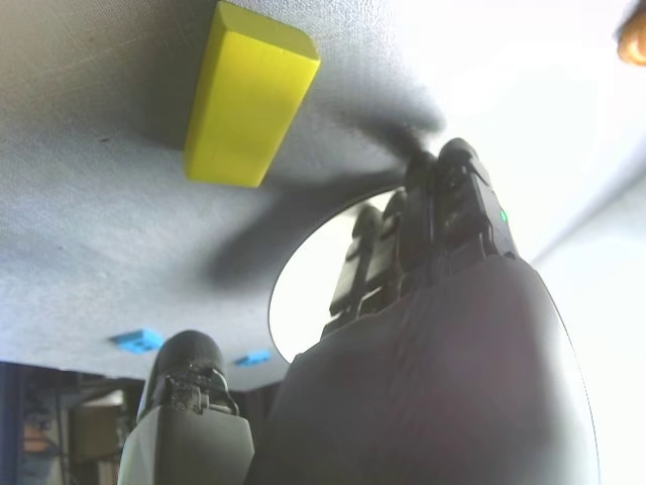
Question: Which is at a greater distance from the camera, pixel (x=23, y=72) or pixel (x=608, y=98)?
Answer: I think pixel (x=608, y=98).

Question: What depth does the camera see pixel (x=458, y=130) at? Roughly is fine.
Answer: Close to 17 centimeters.

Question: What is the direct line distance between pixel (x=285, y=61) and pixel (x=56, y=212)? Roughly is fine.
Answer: That's roughly 11 centimeters.

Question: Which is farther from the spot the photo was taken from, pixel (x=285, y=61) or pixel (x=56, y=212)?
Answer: Pixel (x=56, y=212).

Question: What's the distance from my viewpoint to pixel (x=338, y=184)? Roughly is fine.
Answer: Roughly 18 centimeters from the viewpoint.

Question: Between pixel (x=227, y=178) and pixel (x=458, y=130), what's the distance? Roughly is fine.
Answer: 12 centimeters or so.

